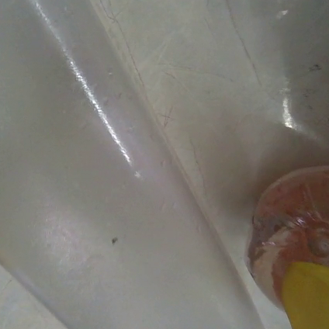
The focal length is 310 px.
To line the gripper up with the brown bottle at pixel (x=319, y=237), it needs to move 70 mm to the right.
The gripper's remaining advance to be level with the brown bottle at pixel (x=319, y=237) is 18 mm.
